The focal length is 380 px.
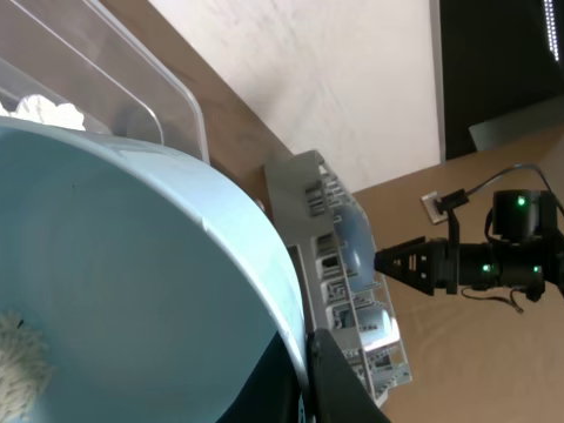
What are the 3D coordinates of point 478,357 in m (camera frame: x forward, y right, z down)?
(0.998, 0.530, 0.394)

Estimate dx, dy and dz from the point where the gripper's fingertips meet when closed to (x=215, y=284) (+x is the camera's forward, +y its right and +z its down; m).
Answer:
(0.021, -0.023, -0.012)

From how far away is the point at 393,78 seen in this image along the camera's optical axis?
74.6cm

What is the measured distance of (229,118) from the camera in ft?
2.088

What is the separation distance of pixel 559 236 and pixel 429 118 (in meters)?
0.531

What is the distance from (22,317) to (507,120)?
1167 mm

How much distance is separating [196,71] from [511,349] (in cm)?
101.3

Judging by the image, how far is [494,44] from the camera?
2.390 feet

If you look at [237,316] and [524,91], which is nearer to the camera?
[237,316]

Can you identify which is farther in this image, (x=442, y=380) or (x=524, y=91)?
(x=442, y=380)

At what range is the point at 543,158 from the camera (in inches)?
41.70

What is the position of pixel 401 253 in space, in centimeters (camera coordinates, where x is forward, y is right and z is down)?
(46.8, 14.8, 5.2)

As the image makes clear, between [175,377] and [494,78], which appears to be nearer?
[175,377]

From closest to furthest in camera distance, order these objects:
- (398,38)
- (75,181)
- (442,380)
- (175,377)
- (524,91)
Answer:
(75,181) → (175,377) → (398,38) → (524,91) → (442,380)

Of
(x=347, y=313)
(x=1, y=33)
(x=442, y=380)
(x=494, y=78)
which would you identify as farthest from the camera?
(x=442, y=380)

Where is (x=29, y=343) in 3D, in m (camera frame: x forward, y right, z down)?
(0.133, -0.086, 0.045)

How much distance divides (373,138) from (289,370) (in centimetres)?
92.6

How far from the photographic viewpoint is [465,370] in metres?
1.001

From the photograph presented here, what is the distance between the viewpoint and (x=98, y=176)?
0.356 ft

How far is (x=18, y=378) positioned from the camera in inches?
5.08

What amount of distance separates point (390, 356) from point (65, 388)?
0.890m

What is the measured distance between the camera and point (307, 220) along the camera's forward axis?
0.655 metres

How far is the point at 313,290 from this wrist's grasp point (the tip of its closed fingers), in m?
0.528

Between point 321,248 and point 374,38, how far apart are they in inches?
14.42

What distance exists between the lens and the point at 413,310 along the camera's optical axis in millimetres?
1093

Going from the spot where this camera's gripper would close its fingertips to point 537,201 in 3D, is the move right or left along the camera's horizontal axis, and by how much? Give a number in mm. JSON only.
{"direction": "right", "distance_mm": 310}

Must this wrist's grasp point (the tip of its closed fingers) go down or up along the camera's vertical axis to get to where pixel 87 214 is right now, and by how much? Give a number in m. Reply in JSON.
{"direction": "up", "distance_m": 0.033}
